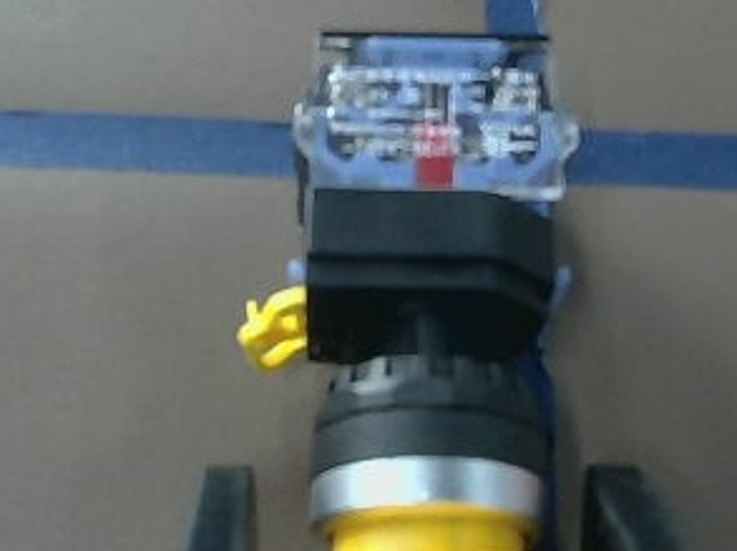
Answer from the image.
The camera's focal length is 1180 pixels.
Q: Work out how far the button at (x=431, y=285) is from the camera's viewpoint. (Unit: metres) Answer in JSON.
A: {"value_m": 0.14}
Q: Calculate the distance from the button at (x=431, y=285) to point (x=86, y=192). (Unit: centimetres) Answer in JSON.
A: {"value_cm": 6}
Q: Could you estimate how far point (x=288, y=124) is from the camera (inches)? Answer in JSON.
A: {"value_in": 7}
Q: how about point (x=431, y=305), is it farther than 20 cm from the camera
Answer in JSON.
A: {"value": false}
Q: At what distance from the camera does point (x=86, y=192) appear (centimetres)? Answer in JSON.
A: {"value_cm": 18}
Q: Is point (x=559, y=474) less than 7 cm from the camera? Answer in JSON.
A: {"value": false}
